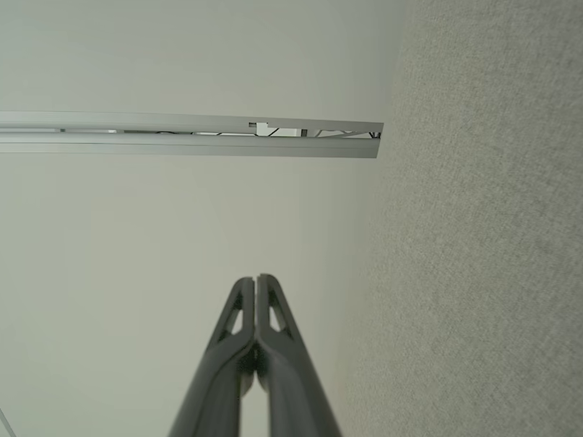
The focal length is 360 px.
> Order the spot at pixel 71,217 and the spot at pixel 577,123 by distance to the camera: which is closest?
the spot at pixel 577,123
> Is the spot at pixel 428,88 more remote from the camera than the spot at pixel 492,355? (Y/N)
Y
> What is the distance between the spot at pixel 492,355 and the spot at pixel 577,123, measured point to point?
about 12.0cm
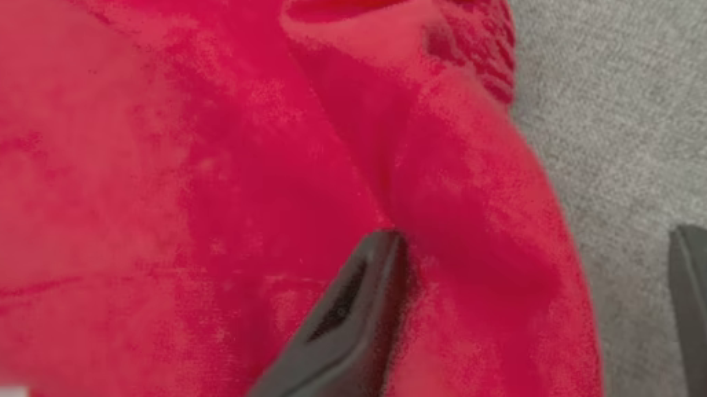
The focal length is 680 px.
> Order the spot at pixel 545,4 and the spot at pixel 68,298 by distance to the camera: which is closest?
the spot at pixel 68,298
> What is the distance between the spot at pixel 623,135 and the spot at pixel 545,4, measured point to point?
about 3.7cm
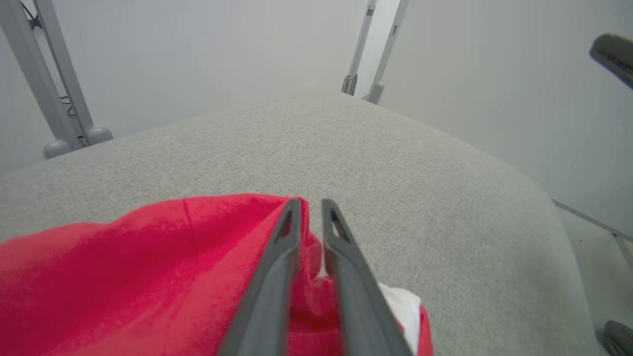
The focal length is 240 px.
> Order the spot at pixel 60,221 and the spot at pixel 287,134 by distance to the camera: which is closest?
the spot at pixel 60,221
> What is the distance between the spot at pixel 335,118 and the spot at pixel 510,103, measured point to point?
about 68.3cm
